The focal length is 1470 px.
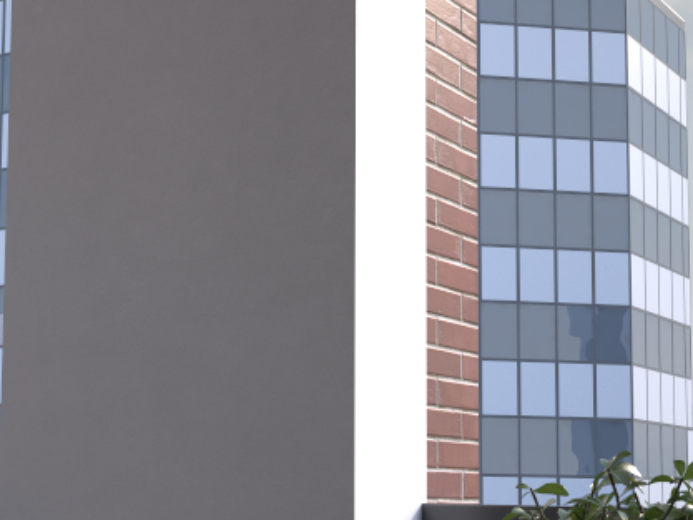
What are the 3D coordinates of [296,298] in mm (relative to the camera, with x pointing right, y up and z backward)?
(-110, -84, -3247)

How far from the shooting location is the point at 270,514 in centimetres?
320

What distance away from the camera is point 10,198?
3.69 metres

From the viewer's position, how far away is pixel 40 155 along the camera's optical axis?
3.66 m

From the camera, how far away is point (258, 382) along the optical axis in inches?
128

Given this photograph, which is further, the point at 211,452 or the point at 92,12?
the point at 92,12

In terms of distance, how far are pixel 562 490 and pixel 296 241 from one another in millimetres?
834

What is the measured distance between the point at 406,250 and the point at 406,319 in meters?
0.16

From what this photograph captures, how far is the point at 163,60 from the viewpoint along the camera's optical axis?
138 inches

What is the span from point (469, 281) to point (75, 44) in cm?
114

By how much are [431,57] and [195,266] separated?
2.53 ft

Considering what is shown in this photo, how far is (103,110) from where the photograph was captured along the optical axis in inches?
141

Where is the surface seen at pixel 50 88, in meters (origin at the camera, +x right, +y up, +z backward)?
(-0.74, 0.43, -3.67)

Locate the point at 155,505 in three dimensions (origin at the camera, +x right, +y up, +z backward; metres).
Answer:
(-0.44, -0.57, -3.35)

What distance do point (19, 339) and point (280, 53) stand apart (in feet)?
3.18

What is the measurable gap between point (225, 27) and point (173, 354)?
2.52 ft

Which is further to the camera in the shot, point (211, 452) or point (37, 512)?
point (37, 512)

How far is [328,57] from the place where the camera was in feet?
10.8

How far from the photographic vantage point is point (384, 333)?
3.29 m

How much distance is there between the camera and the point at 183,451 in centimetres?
333
